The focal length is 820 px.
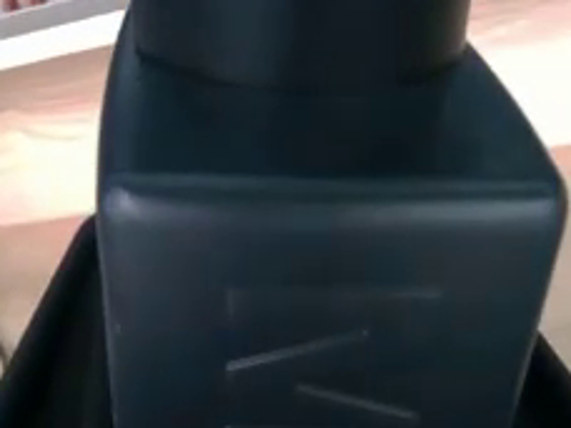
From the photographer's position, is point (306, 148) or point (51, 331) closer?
point (306, 148)

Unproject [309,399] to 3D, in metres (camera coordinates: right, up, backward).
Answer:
(0.002, -0.015, -0.066)

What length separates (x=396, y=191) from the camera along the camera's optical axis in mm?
59

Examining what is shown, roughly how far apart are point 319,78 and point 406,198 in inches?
0.56

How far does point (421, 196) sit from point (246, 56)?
19 millimetres

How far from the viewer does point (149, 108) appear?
65mm

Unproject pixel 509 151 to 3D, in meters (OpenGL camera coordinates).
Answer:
(0.017, 0.005, -0.064)

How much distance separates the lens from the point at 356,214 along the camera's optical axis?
5.9 centimetres

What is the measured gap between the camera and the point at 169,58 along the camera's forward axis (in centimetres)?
7.0

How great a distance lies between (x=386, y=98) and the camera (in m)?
0.068

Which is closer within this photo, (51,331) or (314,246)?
(314,246)

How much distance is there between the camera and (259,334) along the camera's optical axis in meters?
0.063

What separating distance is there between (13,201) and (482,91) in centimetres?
67.8

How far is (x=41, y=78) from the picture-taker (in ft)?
2.096

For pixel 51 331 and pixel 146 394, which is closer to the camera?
pixel 146 394

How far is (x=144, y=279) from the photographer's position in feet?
0.196

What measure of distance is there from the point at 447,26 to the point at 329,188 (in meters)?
0.021

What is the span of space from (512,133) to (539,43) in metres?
0.511

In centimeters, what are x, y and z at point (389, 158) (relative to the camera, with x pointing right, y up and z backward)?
(0.7, 0.4, -6.2)

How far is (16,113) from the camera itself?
0.657 meters
